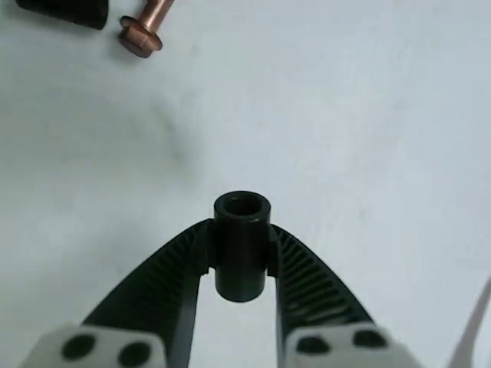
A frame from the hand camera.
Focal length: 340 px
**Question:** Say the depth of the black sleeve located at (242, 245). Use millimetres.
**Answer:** 121 mm.

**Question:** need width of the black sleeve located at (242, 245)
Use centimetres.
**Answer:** 2.5 cm.

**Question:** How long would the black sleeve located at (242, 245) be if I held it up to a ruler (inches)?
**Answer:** 1.7 in.

